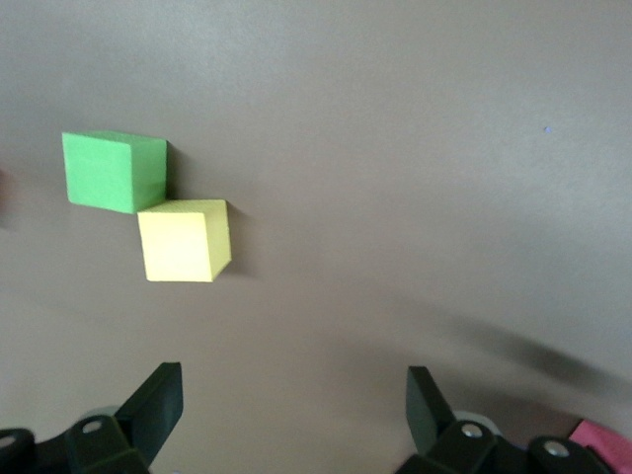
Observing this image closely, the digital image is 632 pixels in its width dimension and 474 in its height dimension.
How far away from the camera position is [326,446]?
460 mm

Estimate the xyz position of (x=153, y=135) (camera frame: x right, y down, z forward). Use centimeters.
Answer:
(-16.0, -10.2, 36.8)

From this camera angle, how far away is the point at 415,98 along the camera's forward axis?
0.336 meters

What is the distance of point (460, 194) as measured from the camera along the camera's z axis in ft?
1.171

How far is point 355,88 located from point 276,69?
0.237ft

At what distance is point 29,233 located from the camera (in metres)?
0.412

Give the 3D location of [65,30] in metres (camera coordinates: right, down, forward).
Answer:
(-0.231, -0.192, 0.346)

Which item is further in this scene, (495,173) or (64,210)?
(64,210)

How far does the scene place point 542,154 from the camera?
0.340m

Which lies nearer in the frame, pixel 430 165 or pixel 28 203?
pixel 430 165

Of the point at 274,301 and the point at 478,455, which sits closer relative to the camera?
the point at 478,455

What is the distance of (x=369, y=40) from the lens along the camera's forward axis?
12.83 inches

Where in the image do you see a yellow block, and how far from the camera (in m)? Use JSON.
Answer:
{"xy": [185, 240], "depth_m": 0.333}

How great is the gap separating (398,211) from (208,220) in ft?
0.577

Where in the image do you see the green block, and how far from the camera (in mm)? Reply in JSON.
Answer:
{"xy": [114, 171], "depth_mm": 321}

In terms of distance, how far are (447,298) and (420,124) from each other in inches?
6.86

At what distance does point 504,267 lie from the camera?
374 millimetres

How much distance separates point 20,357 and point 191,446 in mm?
235

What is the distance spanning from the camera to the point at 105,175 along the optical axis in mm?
322
